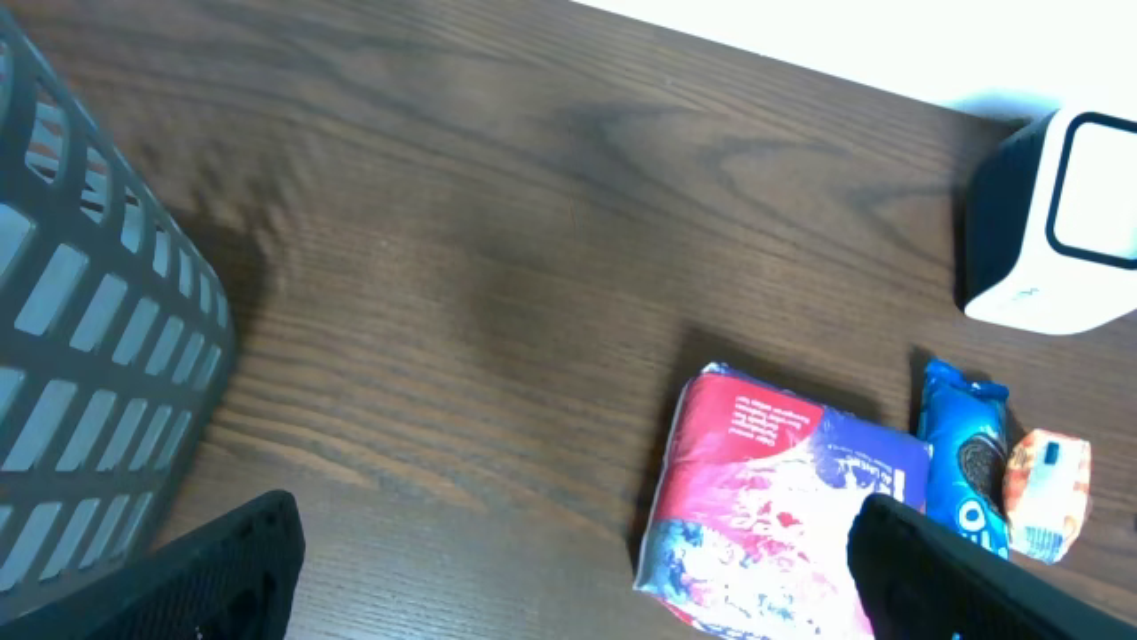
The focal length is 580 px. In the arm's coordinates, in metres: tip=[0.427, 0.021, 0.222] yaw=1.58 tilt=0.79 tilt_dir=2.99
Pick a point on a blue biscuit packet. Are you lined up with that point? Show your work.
Blue biscuit packet: at (965, 406)
Spot straight below the gripper: (503, 515)
Gap right in the image ~ 0.266 m
Gap up in the image ~ 0.063 m
Image right, in the arm's axes = (cos(yaw), sin(yaw)) = (cos(1.58), sin(1.58)) = (-0.009, 1.000)
Image up, in the arm's axes = (-sin(yaw), cos(yaw)) = (-1.000, -0.009)
Move = gap right * image right + gap up * image up = 0.266 * (-0.009, 1.000) + 0.063 * (-1.000, -0.009) = (-0.065, 0.265) m
Target = tip + move = (0.427, 0.021) + (-0.065, 0.265) = (0.362, 0.286) m
Length of the move = sqrt((-0.065)**2 + 0.265**2) = 0.273 m
Lined up (within 0.02 m)? 0.273 >= 0.02, so no
